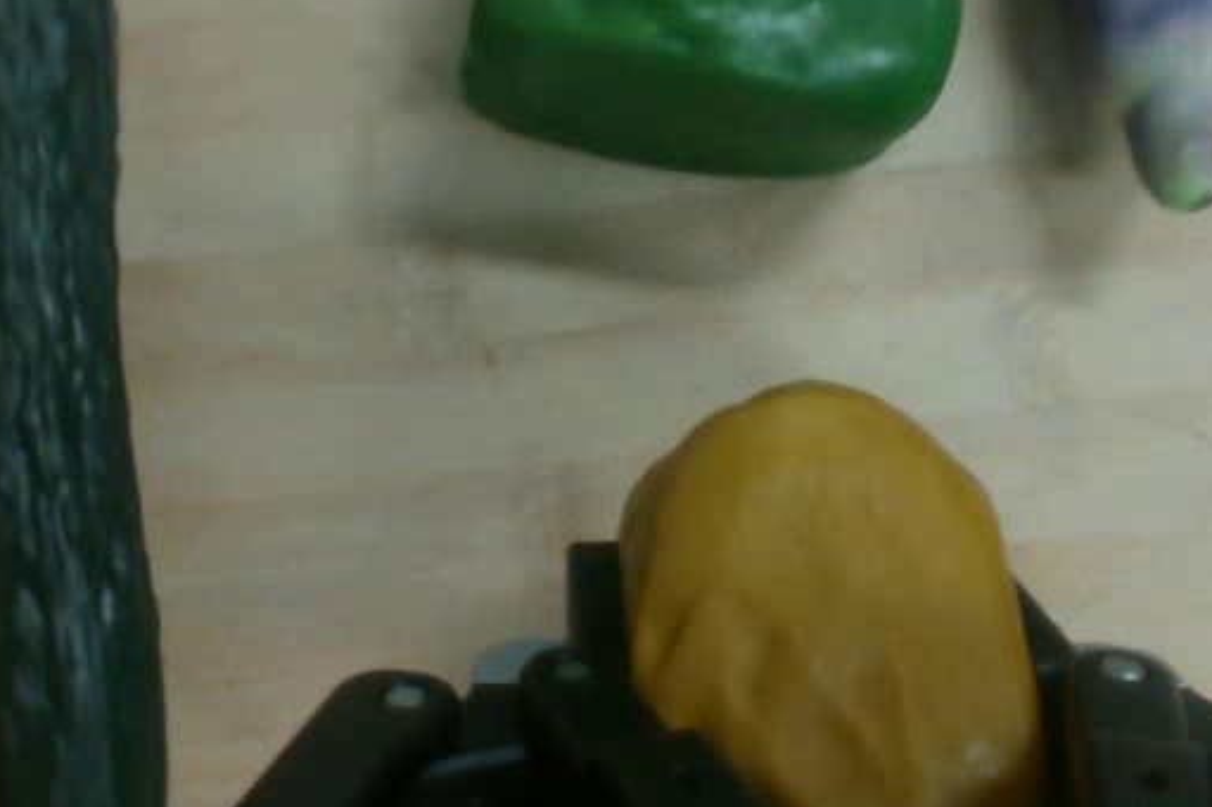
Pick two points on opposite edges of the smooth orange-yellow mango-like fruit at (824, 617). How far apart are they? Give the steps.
Actual size ≈ 3.9 cm
Opposite edges: (632, 637), (1016, 598)
Apparent size = √((1016 − 632)² + (637 − 598)²) = 386 px
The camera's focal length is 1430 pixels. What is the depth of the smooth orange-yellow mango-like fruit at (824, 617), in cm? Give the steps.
Depth = focal length × actual size / apparent size = 1430 × 3.9 / 386 = 14.4 cm
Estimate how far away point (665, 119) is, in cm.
23.9
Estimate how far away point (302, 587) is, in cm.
25.8
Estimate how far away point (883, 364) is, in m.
0.264
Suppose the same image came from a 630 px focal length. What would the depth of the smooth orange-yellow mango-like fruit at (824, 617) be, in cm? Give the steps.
Depth = focal length × actual size / apparent size = 630 × 3.9 / 386 = 6.4 cm
